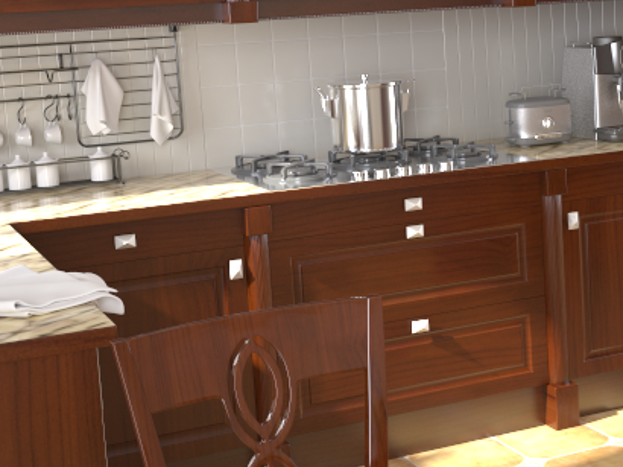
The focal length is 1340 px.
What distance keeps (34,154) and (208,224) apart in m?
0.69

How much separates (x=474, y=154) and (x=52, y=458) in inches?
78.9

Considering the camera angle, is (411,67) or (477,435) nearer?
(477,435)

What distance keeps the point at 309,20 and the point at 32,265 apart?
1660 mm

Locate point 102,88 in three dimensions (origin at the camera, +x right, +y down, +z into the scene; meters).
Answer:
(-0.59, -0.41, 3.91)

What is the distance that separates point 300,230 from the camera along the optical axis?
365cm

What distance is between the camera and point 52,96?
392 centimetres

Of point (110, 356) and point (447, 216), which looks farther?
point (447, 216)

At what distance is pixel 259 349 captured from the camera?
5.48 ft

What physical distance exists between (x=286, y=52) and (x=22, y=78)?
78 centimetres

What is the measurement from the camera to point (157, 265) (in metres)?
3.53

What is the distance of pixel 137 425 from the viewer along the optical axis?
5.18ft

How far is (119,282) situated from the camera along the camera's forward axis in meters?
3.51

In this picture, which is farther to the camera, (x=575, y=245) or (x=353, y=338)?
(x=575, y=245)

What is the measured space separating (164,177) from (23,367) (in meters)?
1.86

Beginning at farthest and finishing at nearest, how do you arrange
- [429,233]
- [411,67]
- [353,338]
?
[411,67] > [429,233] > [353,338]

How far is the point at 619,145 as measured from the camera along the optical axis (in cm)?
404

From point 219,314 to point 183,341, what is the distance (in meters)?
1.98

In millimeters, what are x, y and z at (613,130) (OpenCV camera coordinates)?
(938, -321, 4109)

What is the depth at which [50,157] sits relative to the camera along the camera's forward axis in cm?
398

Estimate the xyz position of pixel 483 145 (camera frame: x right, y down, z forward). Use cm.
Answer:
(51, -26, 393)

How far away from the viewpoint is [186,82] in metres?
4.08

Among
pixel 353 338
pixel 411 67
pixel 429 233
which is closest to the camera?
pixel 353 338
